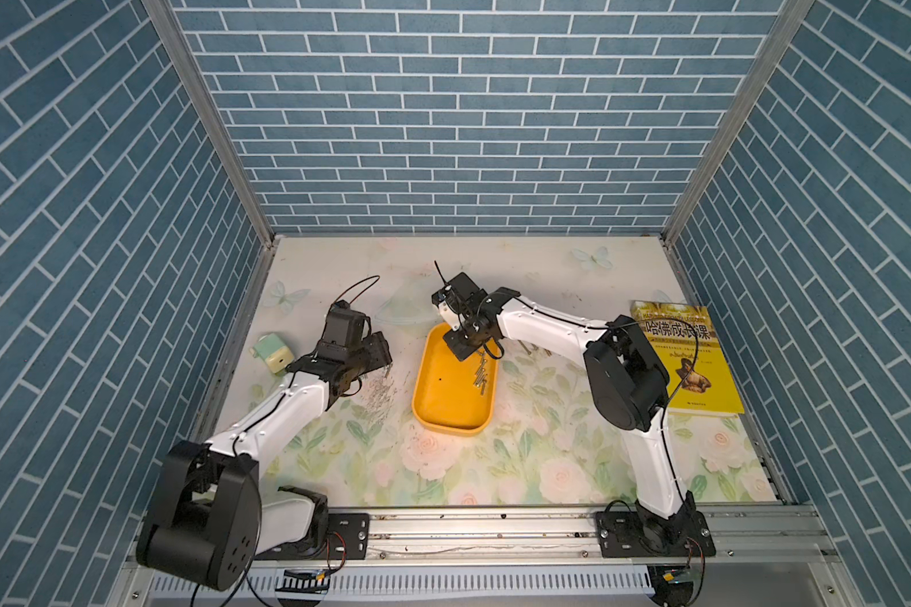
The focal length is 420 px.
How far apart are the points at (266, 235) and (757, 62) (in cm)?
127.8
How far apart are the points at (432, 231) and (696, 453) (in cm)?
84.9
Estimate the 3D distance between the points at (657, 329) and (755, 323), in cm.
19.8
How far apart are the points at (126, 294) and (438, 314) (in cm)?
56.0
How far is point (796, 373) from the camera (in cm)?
82.1
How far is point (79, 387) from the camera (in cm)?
63.2
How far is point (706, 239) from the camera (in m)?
1.12
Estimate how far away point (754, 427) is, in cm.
93.7
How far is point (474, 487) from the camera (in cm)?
81.1
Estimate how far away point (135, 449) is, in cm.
75.0
